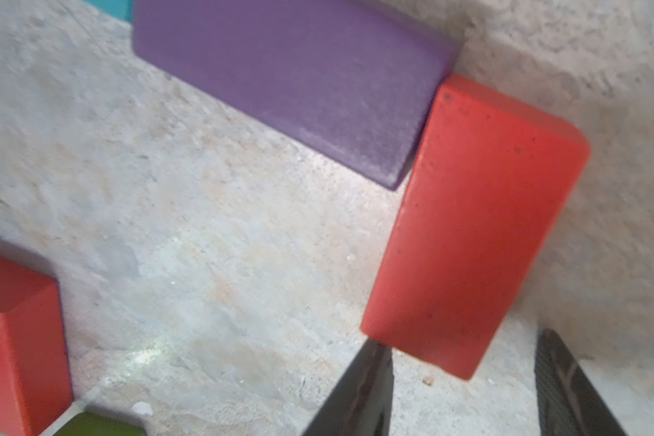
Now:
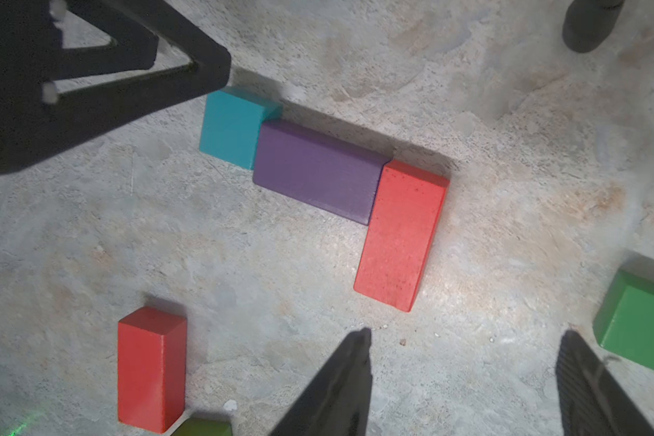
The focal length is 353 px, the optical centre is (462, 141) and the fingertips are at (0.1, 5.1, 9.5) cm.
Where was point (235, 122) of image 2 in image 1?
out of view
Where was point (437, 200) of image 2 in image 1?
[560, 177]
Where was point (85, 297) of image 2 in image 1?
out of view
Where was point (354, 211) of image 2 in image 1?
[367, 156]
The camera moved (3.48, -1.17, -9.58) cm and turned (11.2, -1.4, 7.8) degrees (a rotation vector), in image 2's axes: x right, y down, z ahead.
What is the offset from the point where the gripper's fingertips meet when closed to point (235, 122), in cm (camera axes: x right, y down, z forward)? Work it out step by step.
In image 1: out of view, so can't triangulate
Depth ≈ 16.6 cm
Right of the camera = (x - centre x) · depth / focal length = (235 - 462) · 16.6 / 353 = -10.7 cm
Down from the camera = (y - centre y) · depth / focal length = (122 - 141) · 16.6 / 353 = -0.9 cm
Offset = (right, down, depth) - fingertips = (-10.7, -0.9, 16.6) - (0.1, 5.1, 9.5) = (-10.8, -6.0, 7.1) cm
Would the fingertips close on that exact spot? no
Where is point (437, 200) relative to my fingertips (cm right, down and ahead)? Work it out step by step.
In image 1: (560, 177)
Lens distortion: small
With the camera's turn undone = (560, 177) rotated by (-11.2, 1.4, -7.8) degrees = (582, 234)
Disparity in x = 582 - 437 = 145 px
Pixels from centre = 582 - 462 = 120 px
Depth = (focal length · move right - pixels from centre · move ahead) / disparity = (353 · 3.48 - 120 · (-9.58)) / 145 = (1228.44 - (-1149.6)) / 145 = 2378.04 / 145 = 16.4 cm
Right of the camera ≈ -1.1 cm
Down from the camera ≈ 2.6 cm
Offset = (right, down, depth) - fingertips = (-1.1, 2.6, 16.4) - (0.1, 5.1, 9.5) = (-1.2, -2.5, 6.9) cm
Would the fingertips close on that exact spot? no
